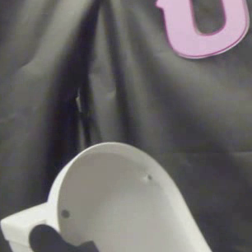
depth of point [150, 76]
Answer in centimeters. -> 93.4 cm.
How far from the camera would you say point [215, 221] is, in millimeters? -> 783 mm.
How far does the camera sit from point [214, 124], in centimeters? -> 78.2 cm.
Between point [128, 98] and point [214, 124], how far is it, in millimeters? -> 329 mm.
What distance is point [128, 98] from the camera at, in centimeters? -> 95.3 cm.
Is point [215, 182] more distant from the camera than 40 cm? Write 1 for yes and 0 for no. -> 1
